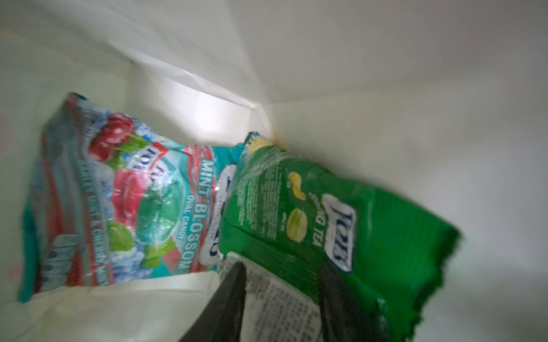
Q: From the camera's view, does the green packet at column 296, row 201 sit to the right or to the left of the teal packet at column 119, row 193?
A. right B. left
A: A
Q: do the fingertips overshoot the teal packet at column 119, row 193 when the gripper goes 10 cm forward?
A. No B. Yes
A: B
